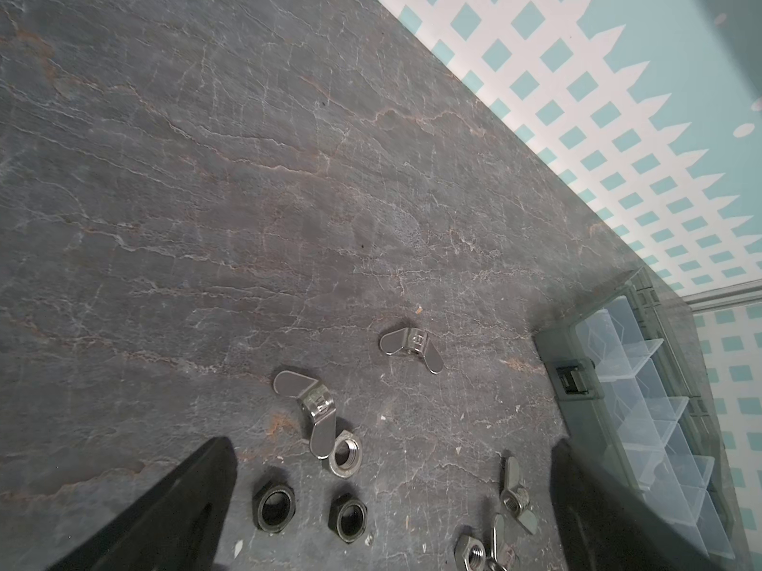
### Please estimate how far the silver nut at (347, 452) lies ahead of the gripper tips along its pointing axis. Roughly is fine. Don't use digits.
eighty millimetres

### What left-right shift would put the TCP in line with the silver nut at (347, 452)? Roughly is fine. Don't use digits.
left: twenty-six millimetres

